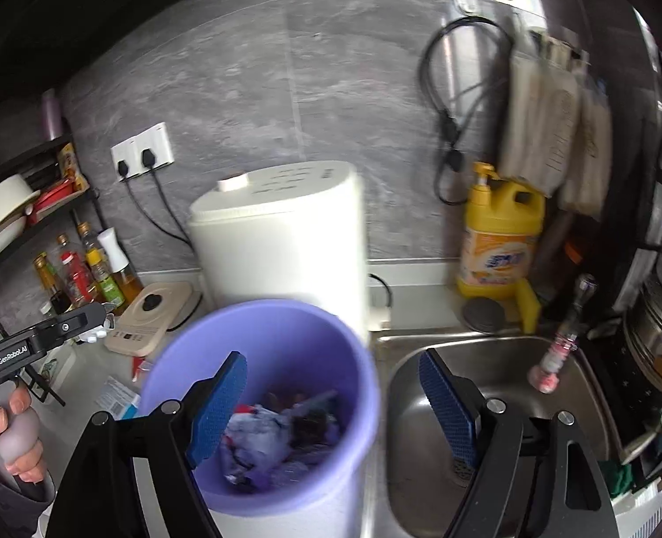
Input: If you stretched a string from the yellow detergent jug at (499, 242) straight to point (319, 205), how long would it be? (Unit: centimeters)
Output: 31.2 centimeters
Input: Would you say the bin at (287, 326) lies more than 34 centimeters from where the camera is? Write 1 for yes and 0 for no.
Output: 0
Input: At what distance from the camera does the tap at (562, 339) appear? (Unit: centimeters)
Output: 24.0 centimeters
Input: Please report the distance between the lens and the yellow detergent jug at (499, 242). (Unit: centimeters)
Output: 37.5 centimeters
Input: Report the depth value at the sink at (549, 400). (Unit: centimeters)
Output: 33.4 centimeters
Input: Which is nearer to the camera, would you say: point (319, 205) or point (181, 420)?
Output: Point (181, 420)
